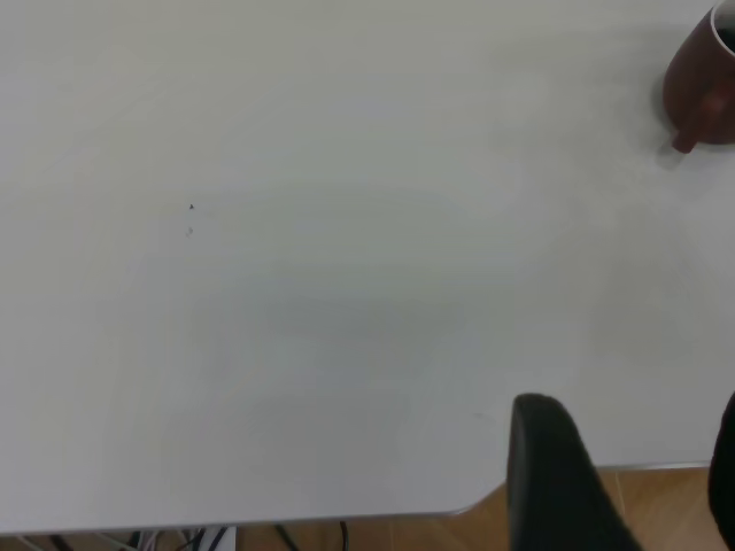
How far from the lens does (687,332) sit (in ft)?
1.675

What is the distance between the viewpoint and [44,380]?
486 millimetres

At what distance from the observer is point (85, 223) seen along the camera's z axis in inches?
21.14

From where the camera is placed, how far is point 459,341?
504mm

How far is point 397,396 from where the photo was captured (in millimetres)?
486

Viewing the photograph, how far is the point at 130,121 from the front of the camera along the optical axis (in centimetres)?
57.7

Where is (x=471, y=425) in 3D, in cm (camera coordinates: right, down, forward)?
(6.5, 9.6, 47.9)

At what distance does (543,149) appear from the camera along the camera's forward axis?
57.4 centimetres

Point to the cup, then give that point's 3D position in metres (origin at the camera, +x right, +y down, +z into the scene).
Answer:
(697,99), at (0.248, -0.143, 0.547)

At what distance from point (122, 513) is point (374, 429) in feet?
0.555

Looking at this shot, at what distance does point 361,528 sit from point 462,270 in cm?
96.5

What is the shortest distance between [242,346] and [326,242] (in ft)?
0.332

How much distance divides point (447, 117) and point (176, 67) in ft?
0.766

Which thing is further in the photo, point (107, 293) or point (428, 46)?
point (428, 46)

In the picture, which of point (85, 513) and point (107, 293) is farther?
point (107, 293)

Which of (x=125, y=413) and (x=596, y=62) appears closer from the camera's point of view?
(x=125, y=413)

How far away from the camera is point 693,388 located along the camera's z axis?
49.3cm

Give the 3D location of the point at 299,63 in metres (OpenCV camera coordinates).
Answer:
(-0.065, -0.189, 0.605)
